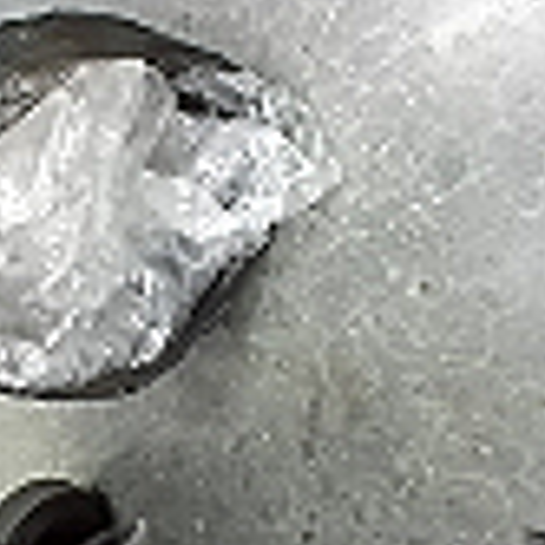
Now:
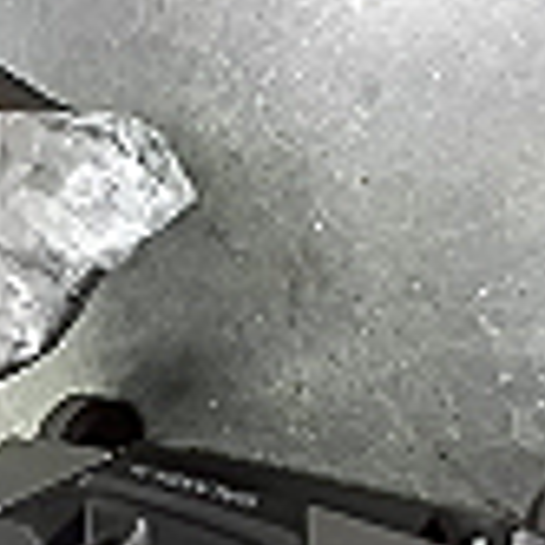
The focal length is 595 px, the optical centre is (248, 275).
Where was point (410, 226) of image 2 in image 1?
[487, 364]
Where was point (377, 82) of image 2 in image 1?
[461, 154]
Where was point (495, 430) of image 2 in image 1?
out of view
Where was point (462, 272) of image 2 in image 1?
out of view
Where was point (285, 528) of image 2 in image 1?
out of view
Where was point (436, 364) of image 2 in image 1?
out of view
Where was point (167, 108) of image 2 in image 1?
hidden
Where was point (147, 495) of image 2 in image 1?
out of view
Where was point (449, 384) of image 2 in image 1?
out of view
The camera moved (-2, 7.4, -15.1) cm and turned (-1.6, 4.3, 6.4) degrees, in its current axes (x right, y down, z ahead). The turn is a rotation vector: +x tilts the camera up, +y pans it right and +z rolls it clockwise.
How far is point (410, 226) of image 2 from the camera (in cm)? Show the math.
In image 1: (487, 364)
Lens distortion: small
With the camera's turn undone = (487, 364) rotated by (1.6, -4.3, -6.4) degrees = (443, 321)
Disparity in y = 321 - 226 = 95 px
Pixels from centre = 321 - 275 = 46 px
Depth = (focal length * move down - pixels from centre * move ahead) / disparity = (595 * 7.4 - 46 * (-15.1)) / 95 = (4403 - (-694.6)) / 95 = 5097.6 / 95 = 53.7 cm
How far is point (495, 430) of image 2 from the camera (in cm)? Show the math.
In image 1: out of view, so can't triangulate
Depth by eye ~ 51.9 cm
